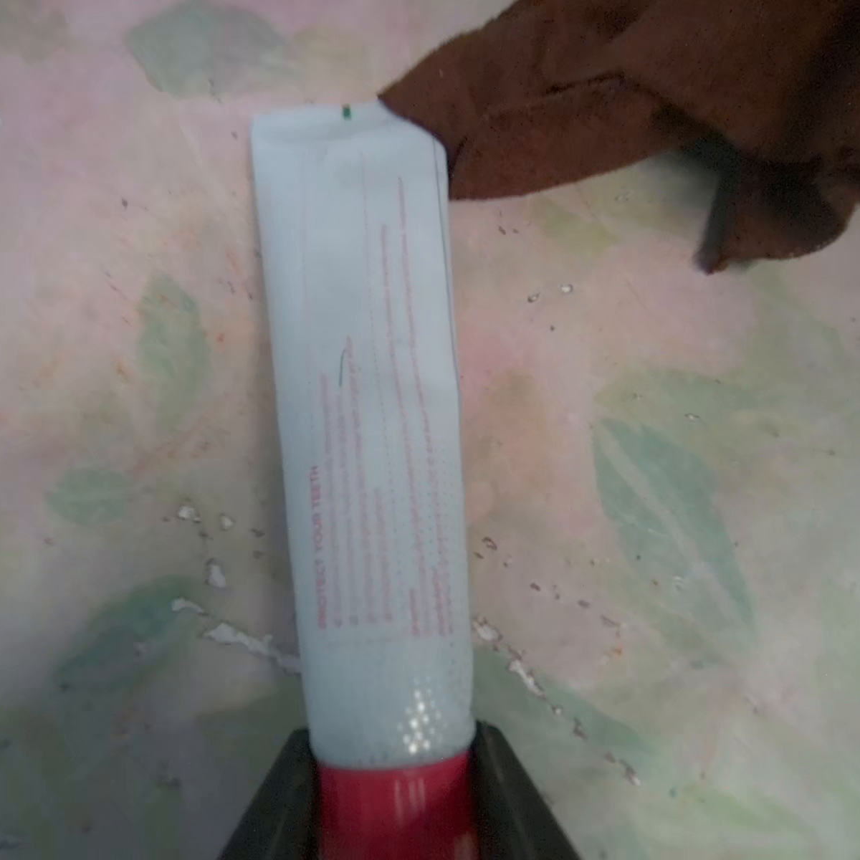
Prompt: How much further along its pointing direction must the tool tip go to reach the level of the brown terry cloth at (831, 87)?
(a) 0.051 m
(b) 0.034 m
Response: (a)

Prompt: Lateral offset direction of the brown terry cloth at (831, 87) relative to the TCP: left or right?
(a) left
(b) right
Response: (b)

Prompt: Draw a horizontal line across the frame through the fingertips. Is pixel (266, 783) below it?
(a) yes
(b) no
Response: (a)

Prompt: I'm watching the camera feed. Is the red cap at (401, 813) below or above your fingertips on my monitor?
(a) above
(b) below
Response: (b)

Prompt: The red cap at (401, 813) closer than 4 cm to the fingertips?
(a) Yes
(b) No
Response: (a)

